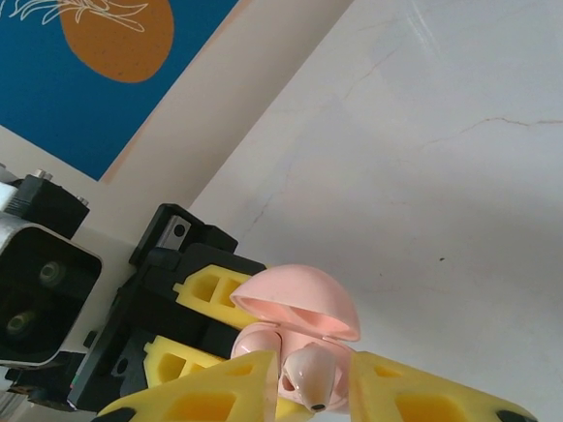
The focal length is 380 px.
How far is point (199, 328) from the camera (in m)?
0.16
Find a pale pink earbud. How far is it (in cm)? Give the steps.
Location: (308, 370)
Opposite edges: (309, 344), (309, 409)
Apparent span = 409 - 344 = 65 px
Actual span: about 1.7 cm
Distance = focal length * actual span / apparent span = 380 * 1.7 / 65 = 9.9 cm
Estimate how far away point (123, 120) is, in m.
0.61
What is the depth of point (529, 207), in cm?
27.5
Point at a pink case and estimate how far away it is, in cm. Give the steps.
Location: (302, 304)
Opposite edges: (280, 364), (330, 277)
Apparent span = sqrt((330 - 280)^2 + (364 - 277)^2) = 100 px
Actual span: about 3.0 cm
Distance = focal length * actual span / apparent span = 380 * 3.0 / 100 = 11.4 cm
